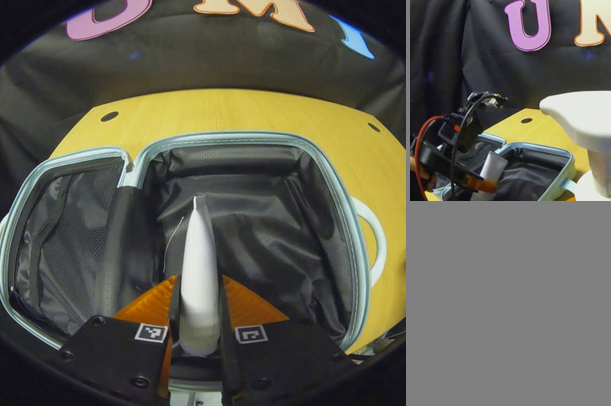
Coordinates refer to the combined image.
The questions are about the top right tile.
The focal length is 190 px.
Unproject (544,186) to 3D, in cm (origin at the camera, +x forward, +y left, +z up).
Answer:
(39.9, -6.3, -22.9)

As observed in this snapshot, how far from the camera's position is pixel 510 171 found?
49.6 cm

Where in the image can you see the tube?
(489,173)

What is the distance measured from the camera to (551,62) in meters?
0.768

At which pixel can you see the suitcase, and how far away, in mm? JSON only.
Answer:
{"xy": [559, 181], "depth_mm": 353}

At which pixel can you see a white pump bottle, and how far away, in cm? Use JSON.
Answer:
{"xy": [606, 128], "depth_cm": 5.8}

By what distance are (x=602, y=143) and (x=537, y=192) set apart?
398 millimetres

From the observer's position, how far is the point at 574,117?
0.238ft

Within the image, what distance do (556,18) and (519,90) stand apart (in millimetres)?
430

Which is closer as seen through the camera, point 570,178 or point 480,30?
point 570,178

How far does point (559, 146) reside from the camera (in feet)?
1.854

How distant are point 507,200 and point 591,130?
41.7cm

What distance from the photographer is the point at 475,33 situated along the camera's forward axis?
3.519 ft

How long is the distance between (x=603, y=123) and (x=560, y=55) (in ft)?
2.363

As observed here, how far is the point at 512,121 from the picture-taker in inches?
34.95

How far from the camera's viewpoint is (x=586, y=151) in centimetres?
49.1

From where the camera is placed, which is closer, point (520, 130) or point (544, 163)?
point (544, 163)

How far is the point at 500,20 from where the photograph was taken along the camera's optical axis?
0.907 metres

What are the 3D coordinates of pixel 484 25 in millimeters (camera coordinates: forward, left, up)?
(1001, 208, 468)

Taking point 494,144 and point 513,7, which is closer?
point 494,144
